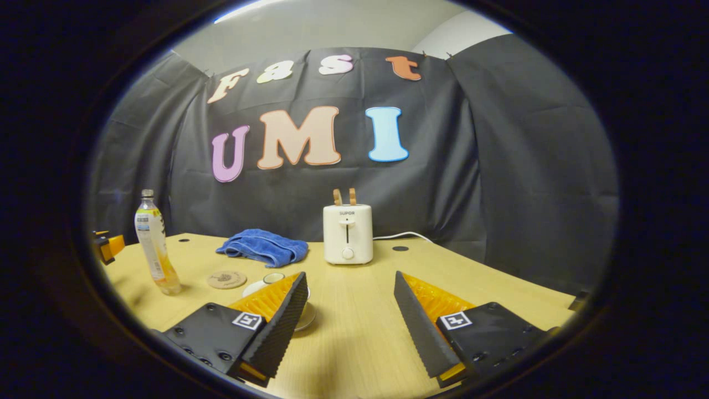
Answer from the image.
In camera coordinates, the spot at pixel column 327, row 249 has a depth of 0.46 metres.
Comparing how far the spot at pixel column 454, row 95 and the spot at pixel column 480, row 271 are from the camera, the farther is the spot at pixel column 454, row 95.
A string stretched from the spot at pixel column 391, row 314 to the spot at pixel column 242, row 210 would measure 0.82 metres.
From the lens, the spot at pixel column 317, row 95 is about 0.71 metres away.
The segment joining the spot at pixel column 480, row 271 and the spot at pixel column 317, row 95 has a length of 1.00 metres.
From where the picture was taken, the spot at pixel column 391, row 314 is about 0.22 metres away.
